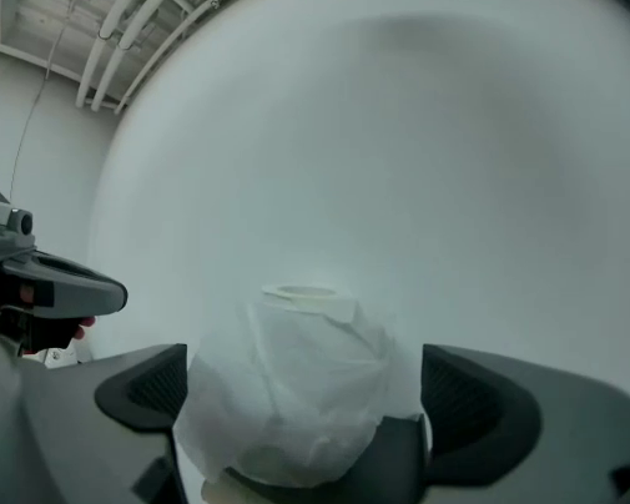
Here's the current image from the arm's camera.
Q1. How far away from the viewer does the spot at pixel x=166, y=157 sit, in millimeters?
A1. 313 mm.

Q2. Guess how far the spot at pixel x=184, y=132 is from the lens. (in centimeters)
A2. 30.1 cm.

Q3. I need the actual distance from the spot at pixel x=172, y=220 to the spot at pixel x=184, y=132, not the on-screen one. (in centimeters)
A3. 20.2 cm.

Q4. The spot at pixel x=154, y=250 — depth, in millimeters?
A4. 278 mm.

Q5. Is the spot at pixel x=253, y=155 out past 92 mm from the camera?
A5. Yes.

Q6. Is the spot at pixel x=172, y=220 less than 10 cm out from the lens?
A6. No.

